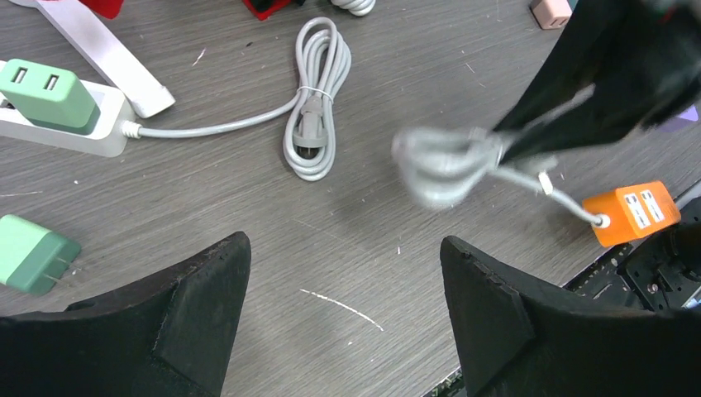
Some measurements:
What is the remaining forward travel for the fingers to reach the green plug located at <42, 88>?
11.8 centimetres.
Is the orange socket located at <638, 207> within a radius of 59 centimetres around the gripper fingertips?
Yes.
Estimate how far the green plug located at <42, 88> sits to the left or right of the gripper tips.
Left by 19.4 centimetres.
